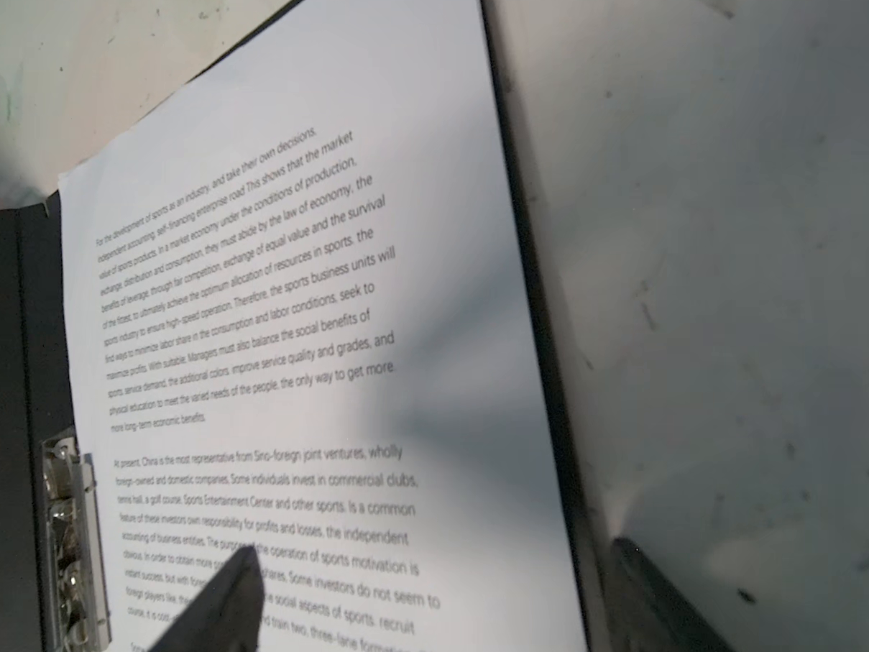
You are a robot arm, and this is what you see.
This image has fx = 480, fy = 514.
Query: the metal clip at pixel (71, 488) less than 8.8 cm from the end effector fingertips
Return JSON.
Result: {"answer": false}
